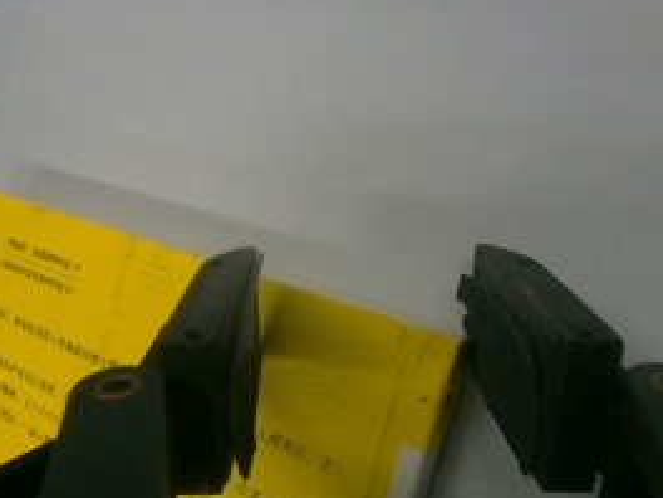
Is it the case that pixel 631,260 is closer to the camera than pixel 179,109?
Yes.
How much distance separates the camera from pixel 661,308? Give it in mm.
~98 millimeters.
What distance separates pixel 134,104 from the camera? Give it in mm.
~156 millimeters.
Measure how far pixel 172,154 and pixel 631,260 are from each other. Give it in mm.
~113 millimeters.
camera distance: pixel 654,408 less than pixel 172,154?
Yes.
